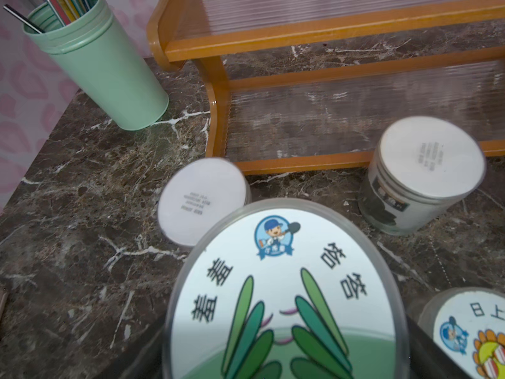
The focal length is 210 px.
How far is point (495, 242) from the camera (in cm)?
23.9
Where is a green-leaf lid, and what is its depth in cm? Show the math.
Pixel: (283, 288)
Opposite edges: (173, 288), (397, 288)
Size in the image = 397 − 173 = 224 px
Actual size ≈ 7.8 cm
Distance = focal length × actual size ÷ size in the image = 210 × 7.8 ÷ 224 = 7.3 cm
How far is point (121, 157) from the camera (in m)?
0.36
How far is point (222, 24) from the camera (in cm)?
20.7
